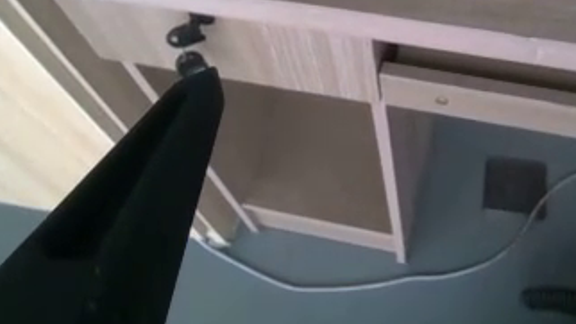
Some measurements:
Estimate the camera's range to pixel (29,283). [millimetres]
85 millimetres
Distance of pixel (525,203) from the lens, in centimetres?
105.0 centimetres
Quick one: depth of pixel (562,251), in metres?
1.000 metres
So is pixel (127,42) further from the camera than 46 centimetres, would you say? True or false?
True
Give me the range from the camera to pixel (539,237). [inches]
40.2 inches
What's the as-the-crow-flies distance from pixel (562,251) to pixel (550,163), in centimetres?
17.4 centimetres
